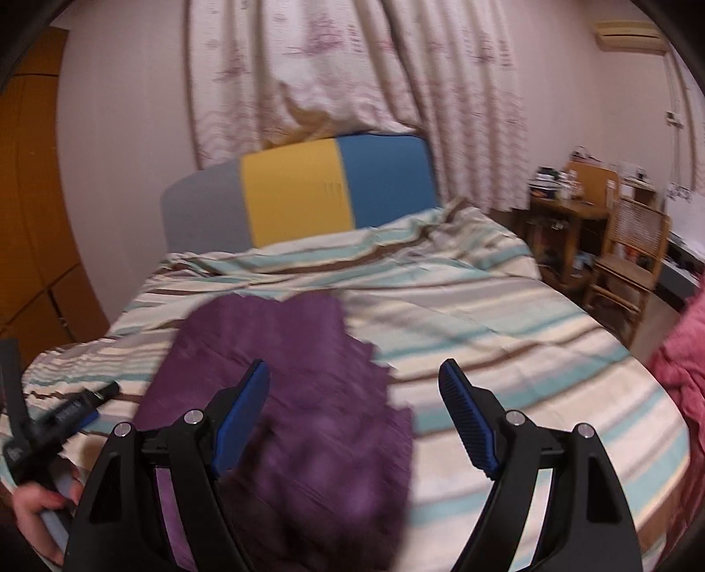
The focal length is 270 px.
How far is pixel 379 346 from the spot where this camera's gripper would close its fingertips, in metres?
0.28

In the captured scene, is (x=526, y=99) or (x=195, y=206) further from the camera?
(x=526, y=99)

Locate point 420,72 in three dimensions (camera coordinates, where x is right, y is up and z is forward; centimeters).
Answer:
(30.4, 97.9, 86.2)

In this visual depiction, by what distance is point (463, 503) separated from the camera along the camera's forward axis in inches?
7.21

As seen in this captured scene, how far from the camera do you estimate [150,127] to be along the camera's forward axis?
0.90 meters

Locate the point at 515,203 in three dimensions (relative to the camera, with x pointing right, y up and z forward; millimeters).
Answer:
(917, 511, 1253)

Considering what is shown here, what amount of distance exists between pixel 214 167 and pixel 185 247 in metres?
0.35

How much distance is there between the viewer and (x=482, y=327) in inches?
15.04

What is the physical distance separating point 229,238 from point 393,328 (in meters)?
0.80

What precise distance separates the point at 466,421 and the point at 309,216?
3.254 ft

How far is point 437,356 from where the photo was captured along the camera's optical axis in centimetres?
36.6

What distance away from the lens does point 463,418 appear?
85 mm

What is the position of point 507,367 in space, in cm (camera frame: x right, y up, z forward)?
(21.4, -10.0, 31.7)

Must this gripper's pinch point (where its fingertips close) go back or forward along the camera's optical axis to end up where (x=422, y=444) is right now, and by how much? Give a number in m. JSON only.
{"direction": "forward", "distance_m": 0.124}

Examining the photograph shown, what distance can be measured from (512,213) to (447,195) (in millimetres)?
544

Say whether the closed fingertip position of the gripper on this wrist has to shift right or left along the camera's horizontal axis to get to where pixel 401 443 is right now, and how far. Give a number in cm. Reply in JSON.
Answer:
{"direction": "right", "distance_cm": 5.1}

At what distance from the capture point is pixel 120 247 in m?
1.15

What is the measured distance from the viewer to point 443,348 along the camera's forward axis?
0.38 meters

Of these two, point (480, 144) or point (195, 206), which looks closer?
point (195, 206)

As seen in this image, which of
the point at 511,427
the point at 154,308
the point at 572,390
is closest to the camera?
the point at 511,427

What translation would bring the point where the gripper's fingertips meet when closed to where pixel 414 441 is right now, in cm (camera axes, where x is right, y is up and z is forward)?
(6.6, -12.0, 12.4)

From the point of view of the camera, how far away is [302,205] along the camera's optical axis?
0.98m

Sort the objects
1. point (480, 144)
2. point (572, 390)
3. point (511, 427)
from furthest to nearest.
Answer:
point (480, 144), point (572, 390), point (511, 427)

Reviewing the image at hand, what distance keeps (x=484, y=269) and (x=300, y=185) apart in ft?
2.35

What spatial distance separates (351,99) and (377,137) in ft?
0.67

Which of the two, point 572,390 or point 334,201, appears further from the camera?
point 334,201

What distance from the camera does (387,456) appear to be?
224 millimetres
